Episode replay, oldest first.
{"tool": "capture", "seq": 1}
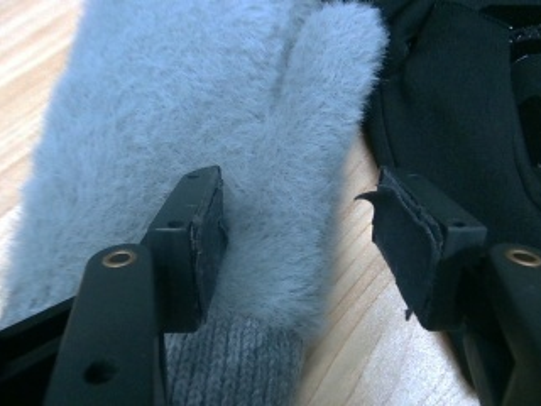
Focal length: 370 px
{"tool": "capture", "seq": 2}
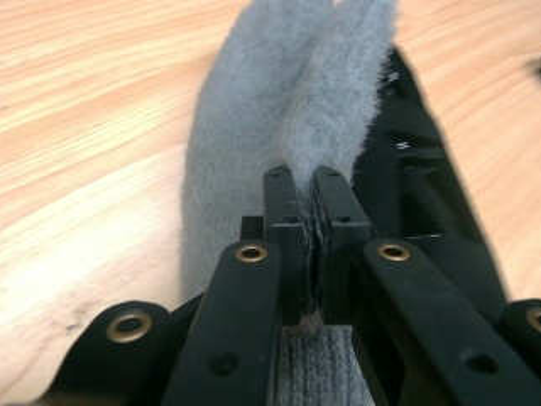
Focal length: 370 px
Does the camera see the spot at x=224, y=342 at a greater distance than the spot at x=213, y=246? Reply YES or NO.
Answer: NO
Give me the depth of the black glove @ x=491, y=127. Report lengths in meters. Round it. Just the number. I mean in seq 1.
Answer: 0.12
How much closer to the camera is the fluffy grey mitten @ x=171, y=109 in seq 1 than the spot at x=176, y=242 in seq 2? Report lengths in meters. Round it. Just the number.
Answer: 0.05
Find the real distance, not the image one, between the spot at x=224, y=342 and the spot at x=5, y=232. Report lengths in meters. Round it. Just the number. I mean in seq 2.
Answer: 0.16
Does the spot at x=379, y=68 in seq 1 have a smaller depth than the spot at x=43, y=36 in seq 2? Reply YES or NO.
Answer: YES
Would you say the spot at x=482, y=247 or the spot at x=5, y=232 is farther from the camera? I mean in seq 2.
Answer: spot at x=482, y=247
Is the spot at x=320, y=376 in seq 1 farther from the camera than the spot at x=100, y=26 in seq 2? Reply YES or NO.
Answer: NO
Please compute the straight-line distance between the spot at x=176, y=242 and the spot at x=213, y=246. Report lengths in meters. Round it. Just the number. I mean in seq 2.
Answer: 0.03
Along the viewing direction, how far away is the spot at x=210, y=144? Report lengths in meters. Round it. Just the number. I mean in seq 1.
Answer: 0.12
